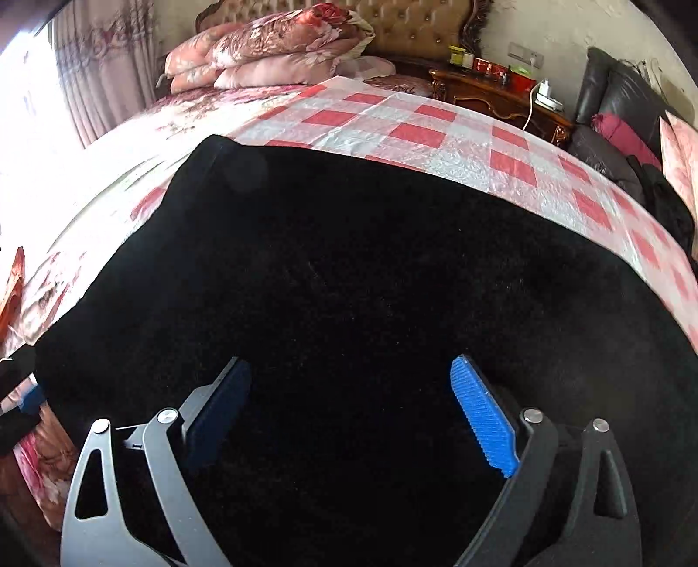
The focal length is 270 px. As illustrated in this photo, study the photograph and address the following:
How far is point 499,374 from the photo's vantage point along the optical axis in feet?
0.367

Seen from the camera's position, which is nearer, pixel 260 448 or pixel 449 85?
pixel 260 448

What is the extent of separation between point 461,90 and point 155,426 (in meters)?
1.109

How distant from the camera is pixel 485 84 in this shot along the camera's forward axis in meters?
0.665

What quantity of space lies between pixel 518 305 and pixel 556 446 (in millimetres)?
98

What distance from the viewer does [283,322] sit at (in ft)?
0.437

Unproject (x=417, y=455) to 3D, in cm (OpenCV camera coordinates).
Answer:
(2.8, 7.0, 9.6)

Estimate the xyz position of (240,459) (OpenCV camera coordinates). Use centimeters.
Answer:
(-4.9, 7.5, 9.4)

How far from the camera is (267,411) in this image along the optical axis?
0.108 metres

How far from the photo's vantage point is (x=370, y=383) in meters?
0.115

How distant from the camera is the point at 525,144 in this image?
0.918ft

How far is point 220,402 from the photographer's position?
80 mm

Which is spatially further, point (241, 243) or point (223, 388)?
point (241, 243)

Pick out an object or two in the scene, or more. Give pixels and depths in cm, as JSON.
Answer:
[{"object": "red-and-white checked plastic sheet", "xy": [436, 135], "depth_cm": 26.1}]

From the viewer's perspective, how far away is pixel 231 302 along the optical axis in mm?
140

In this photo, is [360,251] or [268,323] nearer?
[268,323]

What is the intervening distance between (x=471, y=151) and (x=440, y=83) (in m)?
0.808

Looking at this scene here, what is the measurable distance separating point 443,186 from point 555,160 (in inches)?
10.14
